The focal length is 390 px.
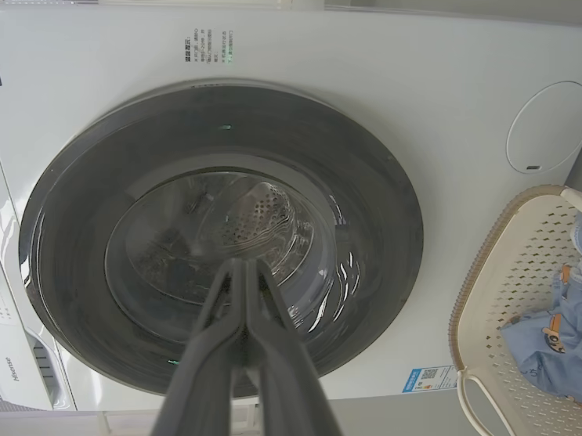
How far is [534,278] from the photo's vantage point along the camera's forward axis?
547 mm

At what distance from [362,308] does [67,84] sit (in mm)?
442

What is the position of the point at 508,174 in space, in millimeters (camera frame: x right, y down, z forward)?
(264, -53, 518)

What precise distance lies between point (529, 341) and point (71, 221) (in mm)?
568

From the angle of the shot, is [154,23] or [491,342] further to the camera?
[491,342]

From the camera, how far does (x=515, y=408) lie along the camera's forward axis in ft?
1.685

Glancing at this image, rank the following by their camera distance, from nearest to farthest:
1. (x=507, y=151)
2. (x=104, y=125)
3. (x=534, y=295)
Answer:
(x=104, y=125) < (x=507, y=151) < (x=534, y=295)

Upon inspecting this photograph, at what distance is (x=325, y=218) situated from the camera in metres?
0.477

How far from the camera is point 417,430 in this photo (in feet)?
3.068

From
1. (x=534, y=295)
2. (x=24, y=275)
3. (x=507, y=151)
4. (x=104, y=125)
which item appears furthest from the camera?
(x=534, y=295)

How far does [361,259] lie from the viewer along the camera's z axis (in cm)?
49.7

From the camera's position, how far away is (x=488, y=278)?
0.543 m

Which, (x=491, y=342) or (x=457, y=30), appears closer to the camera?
(x=457, y=30)

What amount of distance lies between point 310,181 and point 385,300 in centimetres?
20.5

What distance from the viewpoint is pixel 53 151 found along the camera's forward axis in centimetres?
38.5

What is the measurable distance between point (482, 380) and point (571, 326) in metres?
0.155

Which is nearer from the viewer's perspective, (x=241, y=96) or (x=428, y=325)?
(x=241, y=96)

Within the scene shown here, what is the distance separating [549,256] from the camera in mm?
528

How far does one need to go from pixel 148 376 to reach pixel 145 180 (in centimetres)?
31.7

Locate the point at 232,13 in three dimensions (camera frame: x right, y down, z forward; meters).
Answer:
(-0.056, -0.191, 0.363)

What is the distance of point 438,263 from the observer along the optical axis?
567 millimetres

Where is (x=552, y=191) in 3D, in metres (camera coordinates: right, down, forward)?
(0.259, -0.026, 0.424)

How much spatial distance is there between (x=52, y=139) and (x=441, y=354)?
2.154 feet
